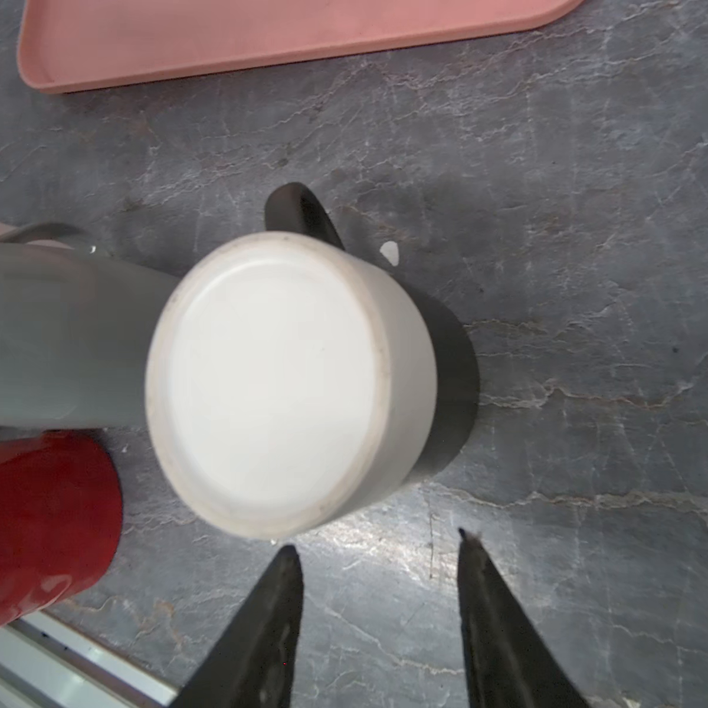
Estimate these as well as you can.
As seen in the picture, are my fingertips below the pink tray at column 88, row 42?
Yes.
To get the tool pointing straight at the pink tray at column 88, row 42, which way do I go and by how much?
Along its own axes, the gripper should go toward the pink tray by 19.8 cm to the left and 13.6 cm up.
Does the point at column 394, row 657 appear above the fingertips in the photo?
No.
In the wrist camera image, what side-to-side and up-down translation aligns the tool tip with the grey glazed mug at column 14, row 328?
Pointing the fingers straight at the grey glazed mug at column 14, row 328 calls for a shift of 12.8 cm to the left and 2.7 cm up.
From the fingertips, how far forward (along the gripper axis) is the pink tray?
The gripper's remaining advance to be level with the pink tray is 27.5 cm.
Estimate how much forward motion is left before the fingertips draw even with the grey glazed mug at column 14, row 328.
The approach-axis offset between the TCP and the grey glazed mug at column 14, row 328 is 6.8 cm.
